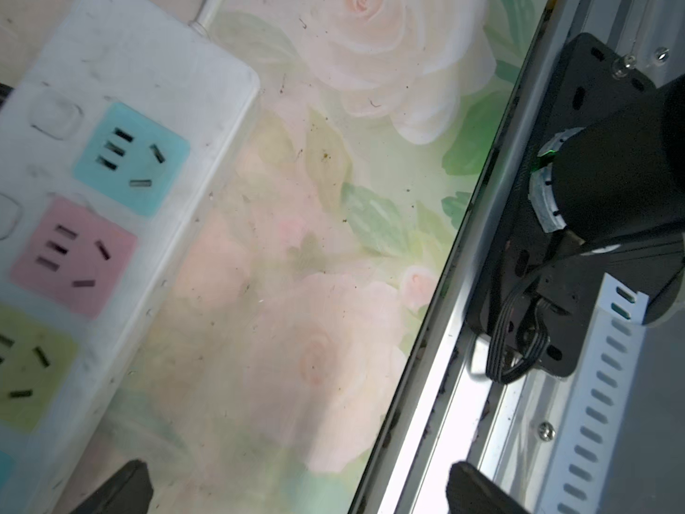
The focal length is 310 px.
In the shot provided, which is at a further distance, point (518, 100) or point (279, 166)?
point (518, 100)

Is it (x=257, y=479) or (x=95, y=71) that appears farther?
(x=257, y=479)

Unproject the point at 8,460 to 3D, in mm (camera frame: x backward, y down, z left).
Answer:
(-86, 64, 112)

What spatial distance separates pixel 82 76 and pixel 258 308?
0.111 metres

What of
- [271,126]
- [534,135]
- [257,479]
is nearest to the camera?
[257,479]

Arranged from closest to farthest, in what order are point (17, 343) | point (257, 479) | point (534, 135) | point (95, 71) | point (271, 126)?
1. point (17, 343)
2. point (95, 71)
3. point (257, 479)
4. point (271, 126)
5. point (534, 135)

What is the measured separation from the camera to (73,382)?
0.097m

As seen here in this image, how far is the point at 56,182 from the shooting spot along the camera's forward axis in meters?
0.103

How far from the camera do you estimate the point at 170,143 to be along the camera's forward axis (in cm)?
11.9

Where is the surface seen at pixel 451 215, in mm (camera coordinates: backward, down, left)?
(-193, -21, -60)

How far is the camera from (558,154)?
7.53 inches

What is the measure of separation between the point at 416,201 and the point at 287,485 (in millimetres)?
153

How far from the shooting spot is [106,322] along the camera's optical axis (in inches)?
4.07

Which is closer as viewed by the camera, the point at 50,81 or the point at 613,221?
the point at 50,81

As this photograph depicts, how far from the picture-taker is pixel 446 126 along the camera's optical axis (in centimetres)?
20.1

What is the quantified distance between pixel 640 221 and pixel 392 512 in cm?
17.6

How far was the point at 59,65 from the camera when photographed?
0.110m

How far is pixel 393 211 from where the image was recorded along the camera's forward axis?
18.1 centimetres

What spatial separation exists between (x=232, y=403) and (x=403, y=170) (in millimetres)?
147

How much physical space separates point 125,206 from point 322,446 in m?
0.134

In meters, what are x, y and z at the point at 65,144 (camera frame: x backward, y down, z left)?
(-0.106, -0.039, 0.102)

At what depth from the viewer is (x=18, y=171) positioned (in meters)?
0.100

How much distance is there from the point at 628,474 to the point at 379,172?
0.225m
